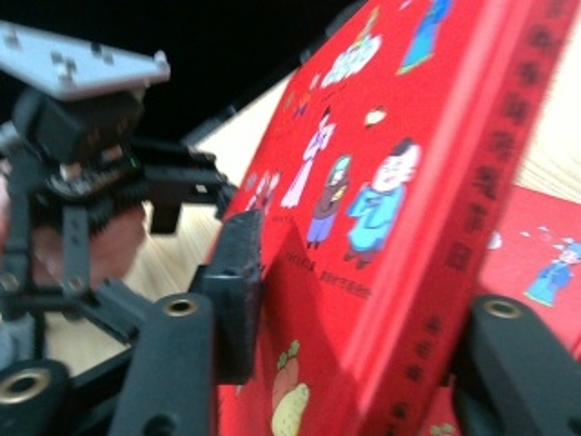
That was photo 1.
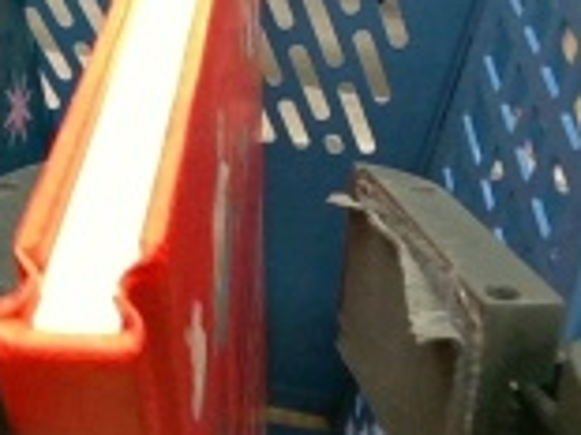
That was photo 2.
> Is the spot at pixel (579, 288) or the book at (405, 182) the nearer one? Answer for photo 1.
the book at (405, 182)
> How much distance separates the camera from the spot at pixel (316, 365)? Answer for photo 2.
Roughly 33.1 centimetres from the viewpoint.
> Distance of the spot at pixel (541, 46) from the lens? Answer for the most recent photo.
I'd say 18.3 centimetres.
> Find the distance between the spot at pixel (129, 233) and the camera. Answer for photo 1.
It's roughly 22.4 centimetres from the lens.
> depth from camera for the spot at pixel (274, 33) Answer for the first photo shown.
I'd estimate 141.5 centimetres.
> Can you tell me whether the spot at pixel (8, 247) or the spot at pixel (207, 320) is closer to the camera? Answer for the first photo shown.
The spot at pixel (207, 320) is closer.
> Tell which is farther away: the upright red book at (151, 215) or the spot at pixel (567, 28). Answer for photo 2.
That would be the spot at pixel (567, 28).
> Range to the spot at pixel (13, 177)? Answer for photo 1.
It's 18.1 centimetres away.
